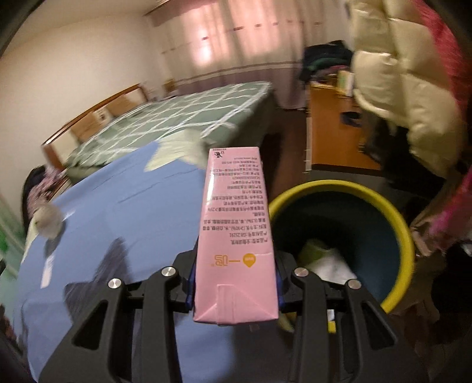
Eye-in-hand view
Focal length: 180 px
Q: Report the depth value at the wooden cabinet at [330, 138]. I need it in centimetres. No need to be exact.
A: The camera is separated from the wooden cabinet at [330, 138] by 62 centimetres.
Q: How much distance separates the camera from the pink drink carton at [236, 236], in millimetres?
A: Looking through the camera, the pink drink carton at [236, 236] is about 93 millimetres away.
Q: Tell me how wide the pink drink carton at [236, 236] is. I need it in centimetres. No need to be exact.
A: The pink drink carton at [236, 236] is roughly 4 centimetres across.
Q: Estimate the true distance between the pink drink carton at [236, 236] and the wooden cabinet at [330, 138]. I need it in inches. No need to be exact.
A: The real-world distance between the pink drink carton at [236, 236] and the wooden cabinet at [330, 138] is approximately 28 inches.
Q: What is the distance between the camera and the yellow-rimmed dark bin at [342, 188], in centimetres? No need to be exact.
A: The camera is separated from the yellow-rimmed dark bin at [342, 188] by 27 centimetres.
